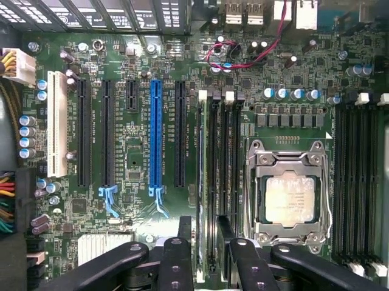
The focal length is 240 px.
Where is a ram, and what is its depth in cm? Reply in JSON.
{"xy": [206, 170], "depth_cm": 20.9}
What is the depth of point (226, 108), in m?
0.205
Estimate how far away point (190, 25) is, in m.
0.202
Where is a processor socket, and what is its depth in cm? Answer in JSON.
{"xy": [291, 199], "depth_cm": 20.8}
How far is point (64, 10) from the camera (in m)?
0.174
